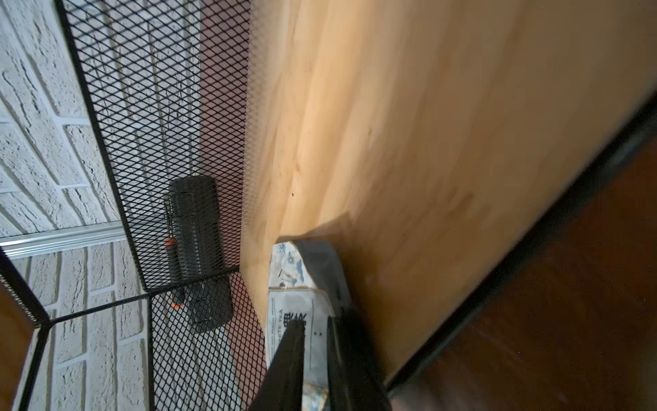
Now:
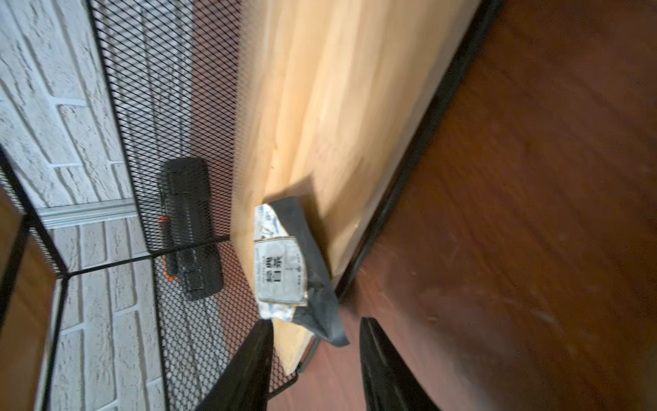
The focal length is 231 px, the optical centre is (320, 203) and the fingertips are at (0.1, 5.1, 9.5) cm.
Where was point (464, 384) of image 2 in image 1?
out of view
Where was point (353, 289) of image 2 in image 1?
[429, 384]
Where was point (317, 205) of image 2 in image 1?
[367, 257]
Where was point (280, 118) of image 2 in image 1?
[303, 130]
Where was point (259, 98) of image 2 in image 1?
[275, 104]
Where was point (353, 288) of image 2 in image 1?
[429, 382]
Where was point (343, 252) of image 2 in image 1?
[409, 331]
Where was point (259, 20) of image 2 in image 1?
[274, 10]
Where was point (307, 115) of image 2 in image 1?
[350, 124]
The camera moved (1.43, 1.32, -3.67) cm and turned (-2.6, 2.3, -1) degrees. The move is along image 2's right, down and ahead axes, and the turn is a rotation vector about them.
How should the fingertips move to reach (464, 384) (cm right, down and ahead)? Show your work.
Same point in image 1: out of view, so can't triangulate
Depth by eye ≈ 8.0 cm
Right of the camera ≈ 5.0 cm
Down from the camera ≈ 5.9 cm
From the fingertips = (right, down, depth) − fingertips = (5.0, 5.9, 8.0) − (0.1, 5.1, 9.5) = (4.9, 0.8, -1.5) cm
Would the fingertips close on that exact spot? maybe
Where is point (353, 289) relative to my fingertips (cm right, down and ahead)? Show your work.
Same point in image 1: (429, 384)
Lens distortion: small
Corrected for the turn = (429, 384) rotated by (2.6, -2.3, 1) degrees = (412, 366)
Parallax in y = 366 − 289 = 77 px
Pixels from centre = 366 − 203 = 163 px
Depth = (focal length × move down − pixels from centre × move ahead) / parallax = (231 × 1.32 − 163 × (-3.67)) / 77 = (304.92 − (-598.21)) / 77 = 903.13 / 77 = 11.7 cm
Right of the camera ≈ 1.7 cm
Down from the camera ≈ 4.1 cm
From the fingertips = (right, down, depth) − fingertips = (1.7, 4.1, 11.7) − (0.1, 5.1, 9.5) = (1.6, -1.0, 2.2) cm
Would the fingertips close on that exact spot? no
